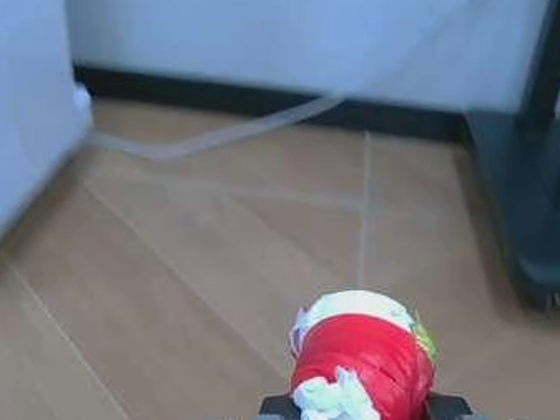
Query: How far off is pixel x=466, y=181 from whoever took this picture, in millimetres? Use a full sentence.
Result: The distance from the camera to pixel x=466, y=181 comes out to 933 millimetres.
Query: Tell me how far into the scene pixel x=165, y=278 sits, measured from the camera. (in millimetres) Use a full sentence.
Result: The distance between the lens and pixel x=165, y=278 is 710 millimetres.
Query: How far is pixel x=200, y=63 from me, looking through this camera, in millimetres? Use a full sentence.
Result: Along the camera's viewing axis, pixel x=200, y=63 is 1054 millimetres out.
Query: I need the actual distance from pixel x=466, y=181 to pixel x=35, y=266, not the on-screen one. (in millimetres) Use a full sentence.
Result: A string stretched from pixel x=466, y=181 to pixel x=35, y=266 would measure 582 millimetres.
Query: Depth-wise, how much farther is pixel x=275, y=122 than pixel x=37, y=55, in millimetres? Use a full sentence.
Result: From the viewpoint, pixel x=275, y=122 is farther than pixel x=37, y=55 by approximately 331 millimetres.
